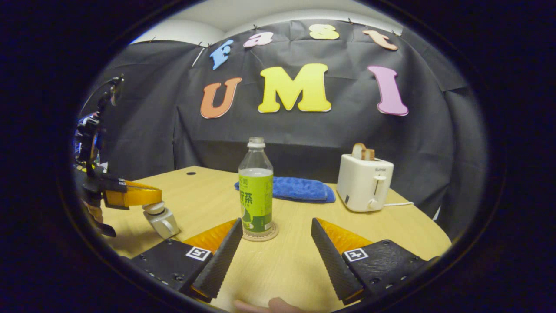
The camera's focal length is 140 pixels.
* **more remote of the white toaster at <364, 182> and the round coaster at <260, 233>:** The white toaster
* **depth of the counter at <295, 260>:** 177 mm
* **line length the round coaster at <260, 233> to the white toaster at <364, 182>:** 285 mm
